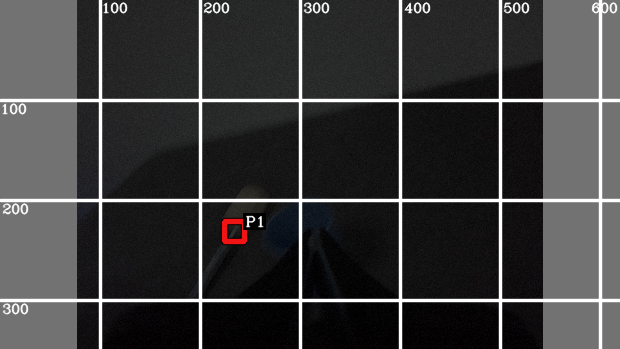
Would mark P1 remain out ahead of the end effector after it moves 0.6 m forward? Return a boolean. false
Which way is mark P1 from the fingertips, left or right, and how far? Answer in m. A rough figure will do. Best guess: 0.13 m to the left.
